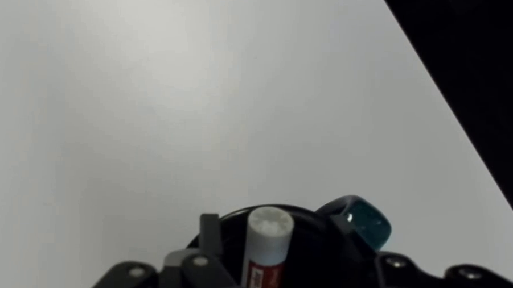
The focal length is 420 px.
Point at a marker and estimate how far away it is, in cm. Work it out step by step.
Position in the image: (270, 225)
Endpoints: (244, 253), (283, 262)
Span in pixels = √((283 - 244)² + (262 - 253)²) = 40 px
Actual span ≈ 1.7 cm
Distance from the camera = focal length × actual span / span in pixels = 420 × 1.7 / 40 = 17.9 cm
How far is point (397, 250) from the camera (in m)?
0.281
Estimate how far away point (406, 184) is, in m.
0.289
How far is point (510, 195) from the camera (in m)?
1.176
